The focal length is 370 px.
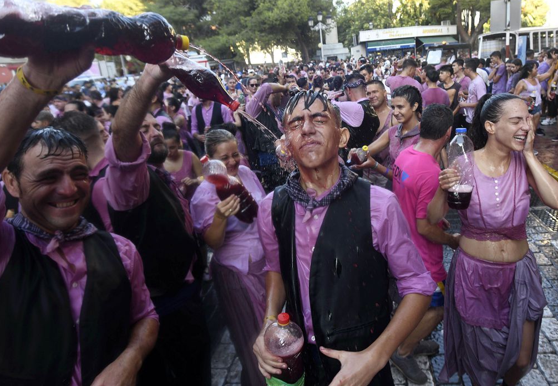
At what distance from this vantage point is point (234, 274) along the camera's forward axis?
2.86 meters

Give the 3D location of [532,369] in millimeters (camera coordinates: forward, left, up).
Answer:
(2896, -1995, -1394)

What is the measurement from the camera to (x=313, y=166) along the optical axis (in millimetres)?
1772

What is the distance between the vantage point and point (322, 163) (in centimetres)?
178

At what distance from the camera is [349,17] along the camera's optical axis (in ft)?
199

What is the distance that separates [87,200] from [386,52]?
160 ft

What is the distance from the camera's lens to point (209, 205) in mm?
2840

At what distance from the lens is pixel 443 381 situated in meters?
2.98

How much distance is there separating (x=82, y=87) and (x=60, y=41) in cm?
1811

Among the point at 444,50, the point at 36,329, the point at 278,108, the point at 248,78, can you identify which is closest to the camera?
the point at 36,329

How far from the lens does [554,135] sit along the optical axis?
964 cm

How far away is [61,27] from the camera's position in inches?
40.2

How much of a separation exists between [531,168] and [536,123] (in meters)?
7.97

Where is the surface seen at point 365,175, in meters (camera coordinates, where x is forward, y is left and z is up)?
(5.24, -1.24, 0.24)

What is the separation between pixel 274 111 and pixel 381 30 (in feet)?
146

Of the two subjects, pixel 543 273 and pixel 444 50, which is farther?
pixel 444 50

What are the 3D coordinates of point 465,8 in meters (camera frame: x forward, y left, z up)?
(35.27, -17.86, 17.73)

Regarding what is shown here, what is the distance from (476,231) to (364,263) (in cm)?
141

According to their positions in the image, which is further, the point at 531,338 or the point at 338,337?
the point at 531,338

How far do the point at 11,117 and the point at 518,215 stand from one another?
112 inches

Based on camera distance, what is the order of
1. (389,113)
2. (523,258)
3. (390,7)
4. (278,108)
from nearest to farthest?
1. (523,258)
2. (389,113)
3. (278,108)
4. (390,7)

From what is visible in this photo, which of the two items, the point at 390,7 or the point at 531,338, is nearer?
the point at 531,338

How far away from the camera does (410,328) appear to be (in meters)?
1.65
